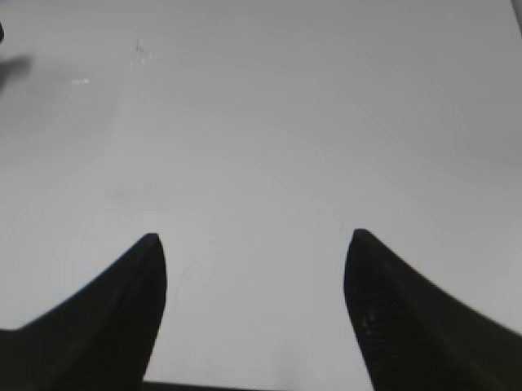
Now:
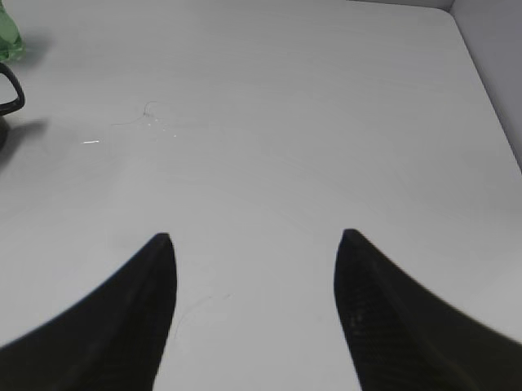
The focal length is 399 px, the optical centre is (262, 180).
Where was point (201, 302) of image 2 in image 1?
[198, 255]
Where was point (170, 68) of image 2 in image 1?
out of view
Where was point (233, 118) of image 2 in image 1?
[234, 54]
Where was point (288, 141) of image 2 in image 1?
[294, 81]
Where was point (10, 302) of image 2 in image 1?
[3, 252]
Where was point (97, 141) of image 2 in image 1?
[86, 79]
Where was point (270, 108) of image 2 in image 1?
[275, 43]
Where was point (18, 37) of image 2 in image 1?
out of view
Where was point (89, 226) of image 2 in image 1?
[81, 173]
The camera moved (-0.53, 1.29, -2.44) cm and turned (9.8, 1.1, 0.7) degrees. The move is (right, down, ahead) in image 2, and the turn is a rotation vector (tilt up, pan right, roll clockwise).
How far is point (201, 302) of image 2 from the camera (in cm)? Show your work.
Same point in image 1: (198, 255)
Lens distortion: small
Corrected for the turn = (198, 255) rotated by (-9.8, -1.1, -0.7) degrees = (188, 330)
Parallax in y = 330 - 302 = 28 px
Pixels from centre = 330 - 180 = 150 px
Depth = (focal length × move down - pixels from centre × move ahead) / parallax = (399 × 1.29 - 150 × (-2.44)) / 28 = (514.71 - (-366)) / 28 = 880.71 / 28 = 31.5 cm
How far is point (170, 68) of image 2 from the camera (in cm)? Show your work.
Same point in image 1: out of view, so can't triangulate
Estimated depth ≈ 49.6 cm
